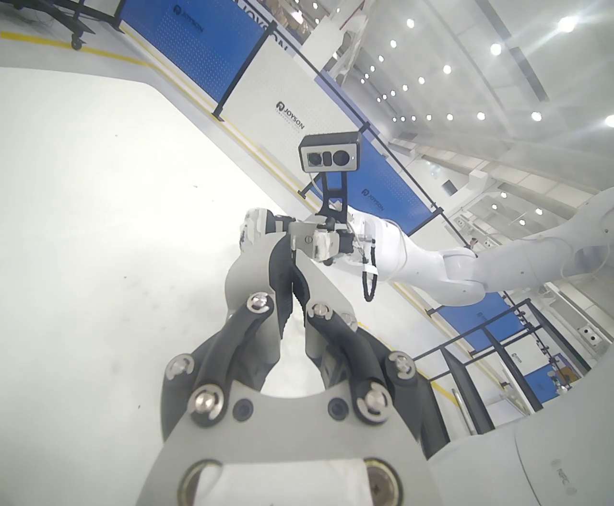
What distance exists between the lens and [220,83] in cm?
263.8

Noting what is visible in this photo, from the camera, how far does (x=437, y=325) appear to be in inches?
163.75

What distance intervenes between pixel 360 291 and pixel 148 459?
2673mm

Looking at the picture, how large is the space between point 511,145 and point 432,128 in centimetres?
210.5

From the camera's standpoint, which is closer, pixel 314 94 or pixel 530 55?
pixel 314 94

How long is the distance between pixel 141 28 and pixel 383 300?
440.6 cm

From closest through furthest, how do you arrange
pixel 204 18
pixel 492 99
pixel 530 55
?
pixel 204 18 < pixel 530 55 < pixel 492 99

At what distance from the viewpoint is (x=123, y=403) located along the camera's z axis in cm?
16.4

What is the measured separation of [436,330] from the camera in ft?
12.912

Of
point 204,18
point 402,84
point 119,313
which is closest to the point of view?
point 119,313

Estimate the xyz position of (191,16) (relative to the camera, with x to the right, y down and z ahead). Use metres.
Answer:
(-1.158, -2.581, 2.286)

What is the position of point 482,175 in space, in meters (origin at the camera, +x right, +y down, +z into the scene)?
(4.614, -1.954, 5.519)

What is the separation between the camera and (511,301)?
4.033 meters

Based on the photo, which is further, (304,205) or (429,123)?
(429,123)

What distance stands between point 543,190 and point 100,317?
7053 mm

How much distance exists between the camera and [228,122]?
2.879 meters

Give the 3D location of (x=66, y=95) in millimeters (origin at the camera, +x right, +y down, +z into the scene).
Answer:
(-348, -237, 309)

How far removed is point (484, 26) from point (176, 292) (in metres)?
6.270

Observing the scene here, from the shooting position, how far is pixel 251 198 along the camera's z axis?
0.563m

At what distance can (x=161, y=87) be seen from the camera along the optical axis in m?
2.217

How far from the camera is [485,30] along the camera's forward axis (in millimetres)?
3592

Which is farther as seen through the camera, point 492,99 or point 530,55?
point 492,99

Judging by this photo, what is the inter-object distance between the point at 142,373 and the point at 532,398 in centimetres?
219.9
